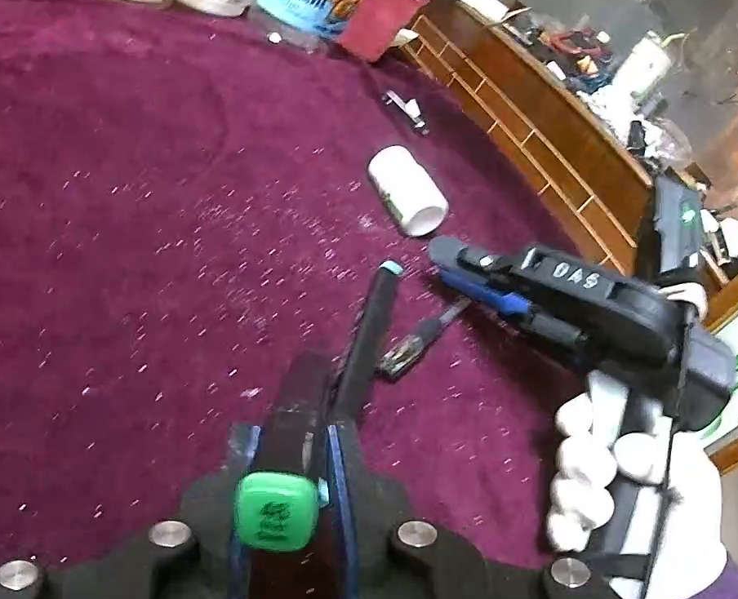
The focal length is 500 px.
depth of point (x=326, y=6) relative to point (x=161, y=440), how much more
Answer in inches. Tell me briefly. Depth difference is 10.5 in.
Measure point (x=326, y=6) to point (x=499, y=390), straight line. Answer in inches. Tell me briefly. My estimate is 14.9 in.
What depth would a depth sensor at the camera report for point (x=260, y=319) in inches? Tell me briefly. 8.7 in from the camera.
Which is the far one, point (x=426, y=566) or point (x=410, y=312)? Tell me briefly. Point (x=410, y=312) sits farther back.
How much distance lies between point (x=161, y=440) and point (x=260, y=319), point to point in inches? Tell me briefly. Roughly 3.0 in in a straight line.
